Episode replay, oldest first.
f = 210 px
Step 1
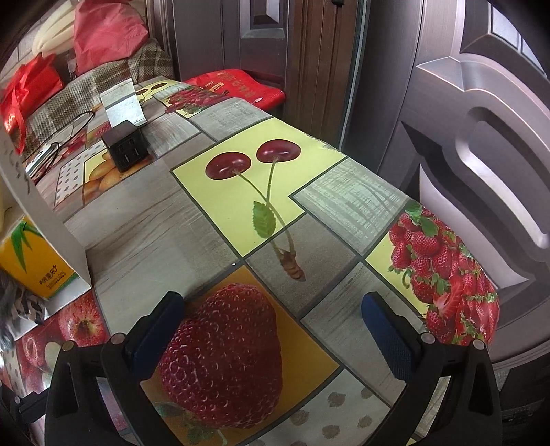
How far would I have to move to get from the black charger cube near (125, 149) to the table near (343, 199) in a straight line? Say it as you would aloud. Twenty-one centimetres
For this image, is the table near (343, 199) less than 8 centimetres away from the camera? No
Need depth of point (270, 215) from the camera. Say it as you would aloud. Fourteen centimetres
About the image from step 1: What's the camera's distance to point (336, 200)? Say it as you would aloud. Fourteen centimetres
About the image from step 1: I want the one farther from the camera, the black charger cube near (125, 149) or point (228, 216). The black charger cube near (125, 149)
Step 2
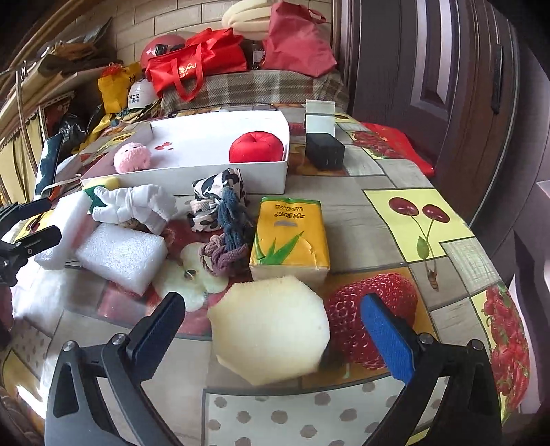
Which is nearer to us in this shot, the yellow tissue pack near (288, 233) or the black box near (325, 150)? The yellow tissue pack
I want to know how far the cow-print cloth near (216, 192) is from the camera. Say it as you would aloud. Seventeen centimetres
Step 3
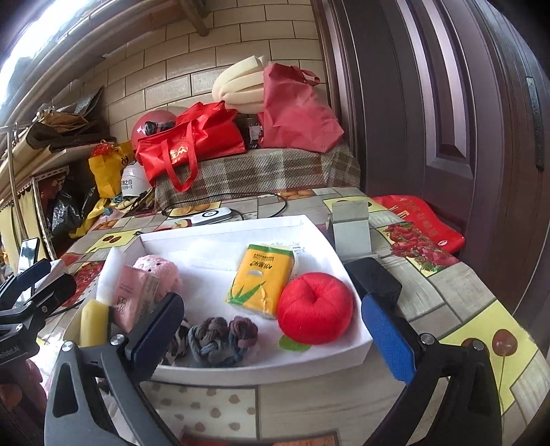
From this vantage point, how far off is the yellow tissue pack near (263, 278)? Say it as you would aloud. Twenty centimetres
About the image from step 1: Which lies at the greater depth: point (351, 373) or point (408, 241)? Point (408, 241)
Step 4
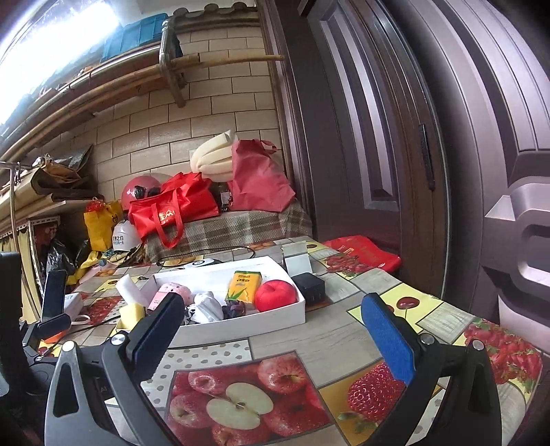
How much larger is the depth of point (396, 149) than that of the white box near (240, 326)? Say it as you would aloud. Twenty-eight centimetres
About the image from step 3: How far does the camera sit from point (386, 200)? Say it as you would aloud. Sixty-three centimetres
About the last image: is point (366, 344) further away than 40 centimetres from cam No
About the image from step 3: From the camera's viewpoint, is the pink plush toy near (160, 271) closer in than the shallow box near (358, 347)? No
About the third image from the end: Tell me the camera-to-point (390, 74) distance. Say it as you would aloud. Fifty-three centimetres
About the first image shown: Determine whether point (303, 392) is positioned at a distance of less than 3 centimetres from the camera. No
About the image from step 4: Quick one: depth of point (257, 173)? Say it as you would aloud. Eighty-five centimetres
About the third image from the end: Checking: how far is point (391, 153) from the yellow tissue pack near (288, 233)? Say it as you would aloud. Twenty-nine centimetres
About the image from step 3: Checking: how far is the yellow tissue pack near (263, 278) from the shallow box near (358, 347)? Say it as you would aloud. Eleven centimetres
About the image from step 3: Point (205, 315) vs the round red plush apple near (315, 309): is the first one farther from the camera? Yes
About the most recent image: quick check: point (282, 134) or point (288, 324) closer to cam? Point (288, 324)
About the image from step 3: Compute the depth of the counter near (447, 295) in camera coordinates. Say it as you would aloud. Seventeen centimetres
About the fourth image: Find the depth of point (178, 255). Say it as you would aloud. Eighty-one centimetres
